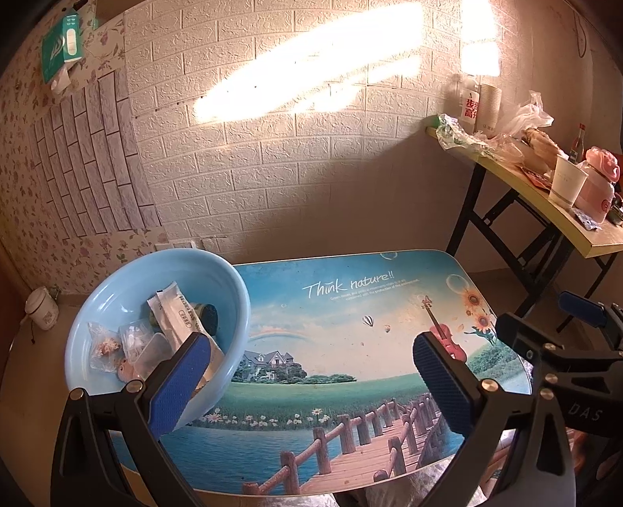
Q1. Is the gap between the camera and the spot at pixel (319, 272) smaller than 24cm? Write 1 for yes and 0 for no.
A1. 0

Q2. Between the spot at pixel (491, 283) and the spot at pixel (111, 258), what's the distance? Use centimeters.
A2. 196.0cm

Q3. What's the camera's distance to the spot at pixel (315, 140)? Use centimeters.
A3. 63.8cm

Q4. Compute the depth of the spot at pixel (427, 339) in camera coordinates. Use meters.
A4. 0.095m

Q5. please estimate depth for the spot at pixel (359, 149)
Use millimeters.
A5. 664mm

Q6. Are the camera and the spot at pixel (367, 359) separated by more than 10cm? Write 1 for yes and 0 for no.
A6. 1

